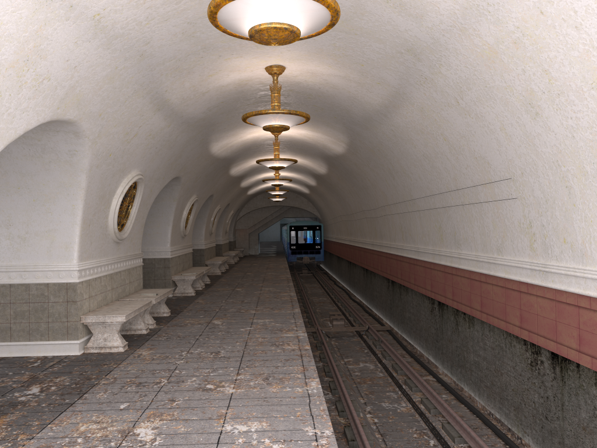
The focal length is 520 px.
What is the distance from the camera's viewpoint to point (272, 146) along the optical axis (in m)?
14.8

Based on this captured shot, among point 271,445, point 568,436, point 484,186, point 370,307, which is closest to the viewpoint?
point 271,445

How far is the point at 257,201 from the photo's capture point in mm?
31590

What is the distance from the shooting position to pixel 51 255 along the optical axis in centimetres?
697

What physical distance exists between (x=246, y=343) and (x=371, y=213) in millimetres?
8467

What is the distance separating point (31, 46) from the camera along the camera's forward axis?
13.6 ft

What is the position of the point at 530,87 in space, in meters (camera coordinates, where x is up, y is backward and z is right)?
(1.24, -4.68, 2.10)

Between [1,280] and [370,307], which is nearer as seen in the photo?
[1,280]

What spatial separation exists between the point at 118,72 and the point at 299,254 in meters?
25.3

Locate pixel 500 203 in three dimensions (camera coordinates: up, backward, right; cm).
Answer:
(25, -643, 251)

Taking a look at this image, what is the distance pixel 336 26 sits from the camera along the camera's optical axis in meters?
5.91

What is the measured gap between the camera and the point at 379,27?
558 cm

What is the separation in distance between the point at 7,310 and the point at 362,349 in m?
7.49

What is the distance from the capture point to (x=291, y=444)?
155 inches

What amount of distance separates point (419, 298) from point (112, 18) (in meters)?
8.36

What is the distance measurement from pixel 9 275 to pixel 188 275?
630 cm

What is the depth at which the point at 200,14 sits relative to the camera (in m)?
5.36

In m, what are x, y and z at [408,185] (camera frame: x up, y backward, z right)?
(0.76, -10.11, 2.16)

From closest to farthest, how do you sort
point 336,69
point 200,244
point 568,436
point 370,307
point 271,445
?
point 271,445
point 568,436
point 336,69
point 370,307
point 200,244

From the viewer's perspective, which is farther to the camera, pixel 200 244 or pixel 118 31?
pixel 200 244

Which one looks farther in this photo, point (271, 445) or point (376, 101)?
point (376, 101)

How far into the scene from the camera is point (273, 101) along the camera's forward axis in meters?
7.54

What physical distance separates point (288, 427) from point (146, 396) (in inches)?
66.1
